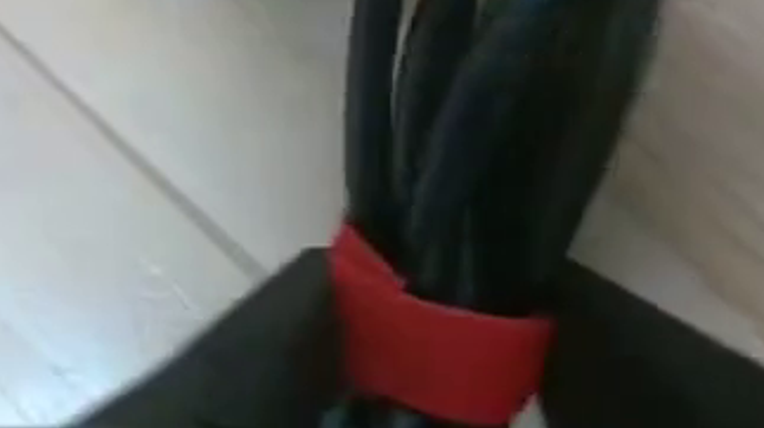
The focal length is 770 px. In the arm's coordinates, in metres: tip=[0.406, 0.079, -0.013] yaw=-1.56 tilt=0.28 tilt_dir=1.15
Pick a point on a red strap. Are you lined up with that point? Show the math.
Red strap: pixel (445, 360)
Spot straight below the gripper: (432, 275)
Gap right in the picture ≈ 0.005 m
Gap up in the picture ≈ -0.002 m
Picture right, in the arm's axes = (cos(yaw), sin(yaw)) = (cos(-1.56), sin(-1.56)) = (0.011, -1.000)
Picture up, in the arm's axes = (-sin(yaw), cos(yaw)) = (1.000, 0.011)
Move = gap right × picture right + gap up × picture up = 0.005 × (0.011, -1.000) + (-0.002) × (1.000, 0.011) = (-0.002, -0.005) m
Goal = tip + move = (0.406, 0.079) + (-0.002, -0.005) = (0.404, 0.074) m
Distance to move = √((-0.002)² + (-0.005)²) = 0.005 m
Lined up (within 0.02 m)? 0.005 < 0.02, so yes
